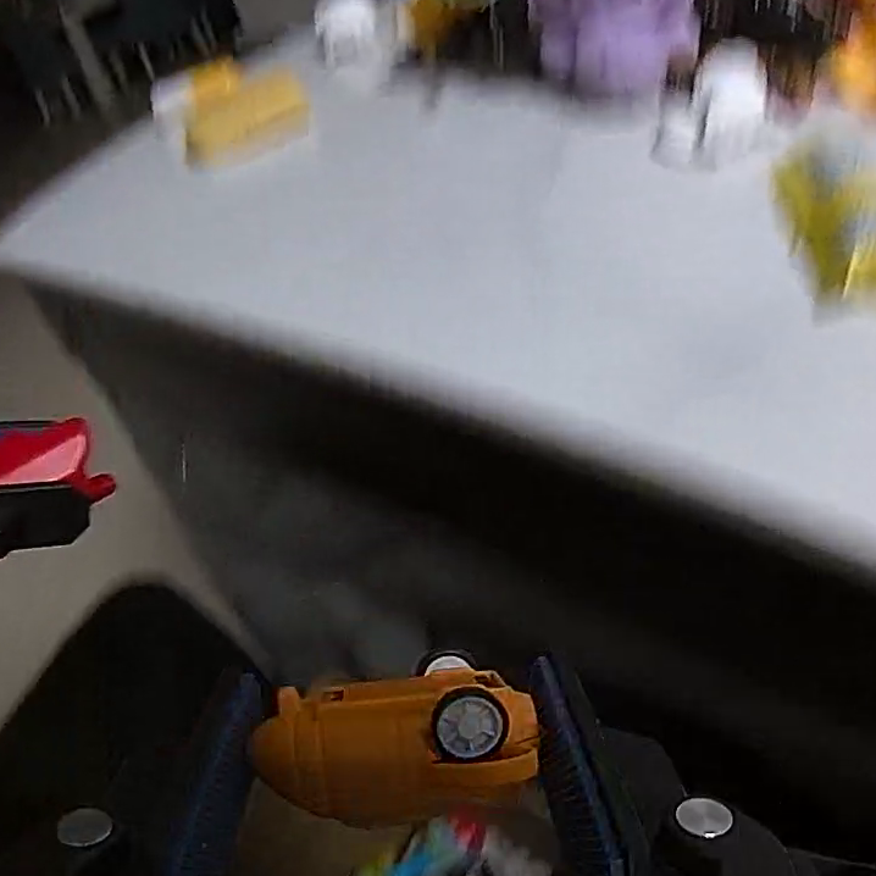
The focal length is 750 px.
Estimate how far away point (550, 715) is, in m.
0.10
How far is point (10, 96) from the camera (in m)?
3.76
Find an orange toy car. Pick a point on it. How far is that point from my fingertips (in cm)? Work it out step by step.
Where the fingertips would meet: pixel (404, 707), depth ~ 12.9 cm
Orange toy car: pixel (399, 750), depth ~ 10.6 cm
Ahead = object depth - fingertip depth = 10.6 - 12.9 = -2.3 cm
Right of the fingertips ~ -0.1 cm
Down from the fingertips ~ 0.0 cm
Straight-line distance = sqrt(ahead**2 + right**2 + down**2) = sqrt((-2.3)**2 + (-0.1)**2 + 0.0**2) = 2.3 cm
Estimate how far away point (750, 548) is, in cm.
14.5
